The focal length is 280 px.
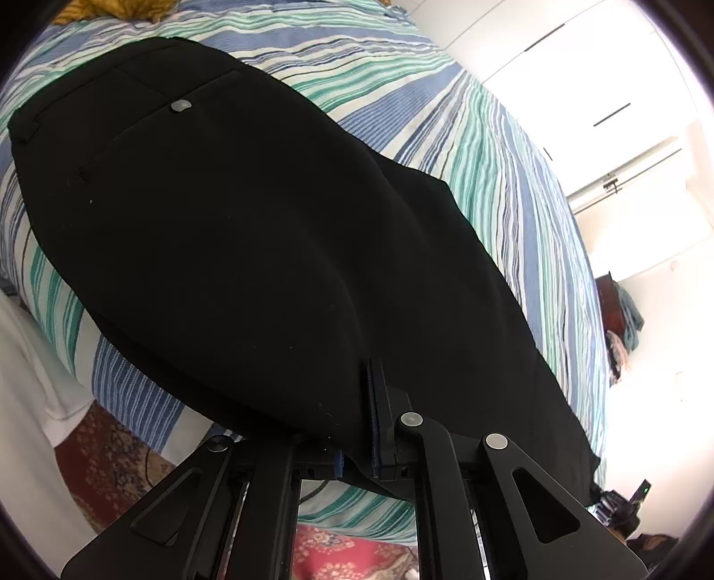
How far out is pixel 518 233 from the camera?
1.289ft

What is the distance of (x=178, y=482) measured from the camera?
46 mm

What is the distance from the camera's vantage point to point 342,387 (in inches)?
3.56

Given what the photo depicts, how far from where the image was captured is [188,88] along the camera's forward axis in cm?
10.3

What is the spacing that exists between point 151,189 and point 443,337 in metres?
0.173

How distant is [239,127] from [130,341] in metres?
0.116

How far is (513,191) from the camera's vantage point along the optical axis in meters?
0.456

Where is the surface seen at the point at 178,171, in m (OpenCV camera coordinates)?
(-0.075, -0.052, 0.091)

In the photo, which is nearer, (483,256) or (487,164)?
(483,256)

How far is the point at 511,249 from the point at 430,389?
0.306 metres

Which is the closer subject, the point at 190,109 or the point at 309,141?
the point at 190,109

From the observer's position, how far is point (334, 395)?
8.6 cm

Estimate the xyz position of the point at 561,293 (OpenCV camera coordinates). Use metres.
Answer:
(0.418, -0.001, 0.441)

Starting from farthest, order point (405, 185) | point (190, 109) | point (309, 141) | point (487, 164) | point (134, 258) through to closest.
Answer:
point (487, 164) > point (405, 185) > point (309, 141) > point (190, 109) > point (134, 258)

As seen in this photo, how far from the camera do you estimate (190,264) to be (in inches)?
3.33

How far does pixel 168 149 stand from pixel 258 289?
80mm

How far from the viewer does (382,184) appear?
173 millimetres

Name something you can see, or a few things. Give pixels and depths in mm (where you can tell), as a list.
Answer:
- red patterned rug [111,451]
- grey pocket button [180,105]: 98 mm
- striped bed [491,147]: 490 mm
